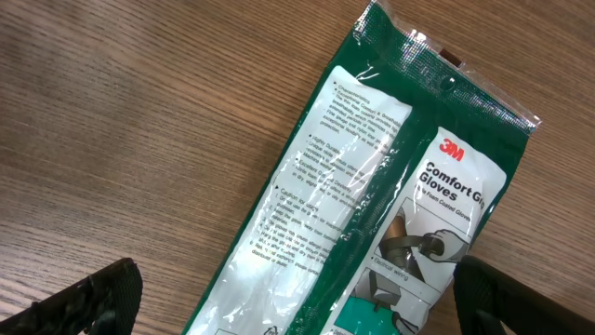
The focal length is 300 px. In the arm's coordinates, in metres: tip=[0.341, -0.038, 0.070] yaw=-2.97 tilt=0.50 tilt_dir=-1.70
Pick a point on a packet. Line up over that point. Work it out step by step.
Packet: at (389, 180)
Spot straight below the gripper: (275, 232)
Error right in the image ≈ 0.065 m
Error up in the image ≈ 0.028 m
Image right, in the arm's axes = (cos(yaw), sin(yaw)) = (cos(-2.97), sin(-2.97)) = (-0.985, -0.171)
Image up, in the arm's axes = (-sin(yaw), cos(yaw)) = (0.171, -0.985)
Move = error right × image right + error up × image up = 0.065 × (-0.985, -0.171) + 0.028 × (0.171, -0.985) = (-0.059, -0.039) m
New position = tip + move = (0.341, -0.038) + (-0.059, -0.039) = (0.282, -0.077) m
Distance to move = √((-0.059)² + (-0.039)²) = 0.071 m
Lined up before moving (within 0.02 m)? 0.071 ≥ 0.02, so no
